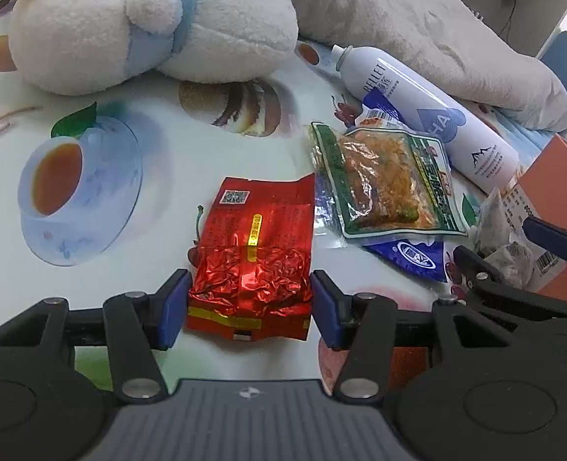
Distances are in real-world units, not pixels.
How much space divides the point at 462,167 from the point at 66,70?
14.06 inches

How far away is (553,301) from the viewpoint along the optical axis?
0.467 feet

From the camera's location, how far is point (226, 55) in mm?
223

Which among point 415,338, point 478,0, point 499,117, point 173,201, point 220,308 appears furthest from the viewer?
point 478,0

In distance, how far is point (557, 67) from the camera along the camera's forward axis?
1355 mm

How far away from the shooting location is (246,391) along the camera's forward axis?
0.210ft

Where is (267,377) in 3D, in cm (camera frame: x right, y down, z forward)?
(-0.6, 6.7, 15.8)

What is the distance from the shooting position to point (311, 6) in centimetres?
38.0

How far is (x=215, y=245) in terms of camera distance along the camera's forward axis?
163mm

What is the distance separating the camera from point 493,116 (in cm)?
55.1

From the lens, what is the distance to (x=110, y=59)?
0.177 metres

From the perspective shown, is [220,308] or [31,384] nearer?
[31,384]

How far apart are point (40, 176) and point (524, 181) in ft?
1.183

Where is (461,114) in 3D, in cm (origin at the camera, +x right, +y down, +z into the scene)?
(18.1, -11.0, 32.6)

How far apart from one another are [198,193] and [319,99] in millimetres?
182

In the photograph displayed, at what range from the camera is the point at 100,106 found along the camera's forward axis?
213 millimetres

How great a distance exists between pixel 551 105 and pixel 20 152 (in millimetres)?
927

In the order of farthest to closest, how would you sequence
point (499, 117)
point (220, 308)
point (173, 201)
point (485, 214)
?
point (499, 117) > point (485, 214) > point (173, 201) > point (220, 308)

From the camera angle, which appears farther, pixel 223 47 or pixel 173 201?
pixel 223 47

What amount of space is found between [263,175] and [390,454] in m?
0.206

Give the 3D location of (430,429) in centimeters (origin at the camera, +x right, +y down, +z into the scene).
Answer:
(2.5, 3.3, 5.1)

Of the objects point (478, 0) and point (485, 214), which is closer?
point (485, 214)

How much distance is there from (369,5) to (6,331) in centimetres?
47.1
